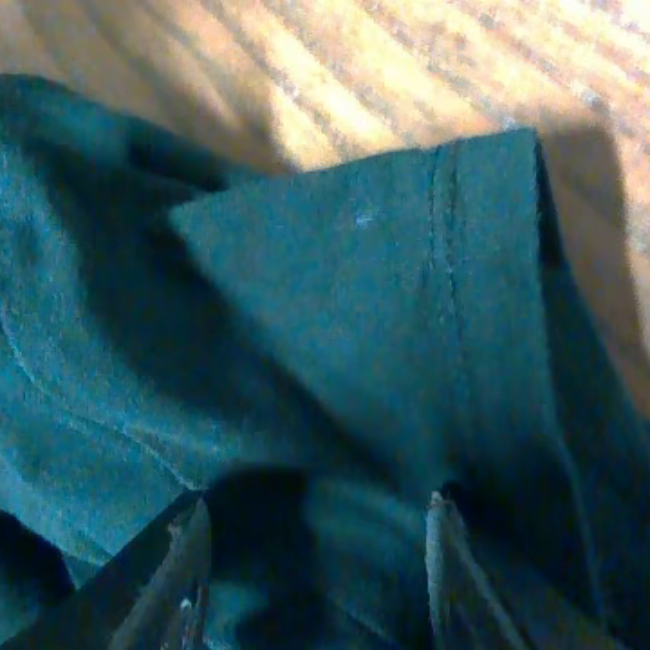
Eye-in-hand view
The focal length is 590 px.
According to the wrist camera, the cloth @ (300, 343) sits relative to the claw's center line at 2.6 cm up.
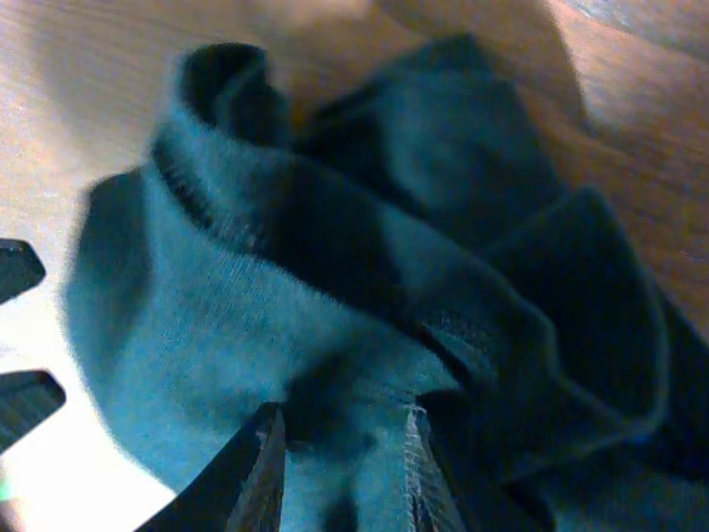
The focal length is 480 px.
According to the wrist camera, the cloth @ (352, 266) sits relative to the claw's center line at 3.0 cm up.
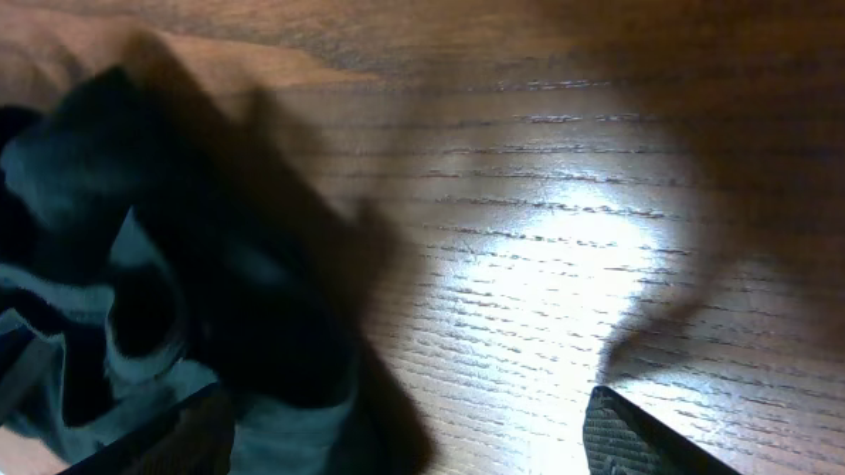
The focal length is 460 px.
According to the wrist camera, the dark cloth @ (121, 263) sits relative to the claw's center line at 2.2 cm up.
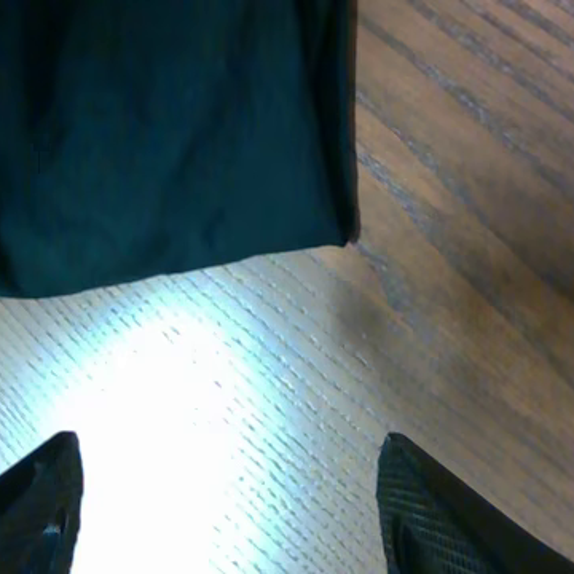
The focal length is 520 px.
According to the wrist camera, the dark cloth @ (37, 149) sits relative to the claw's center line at 3.9 cm up.
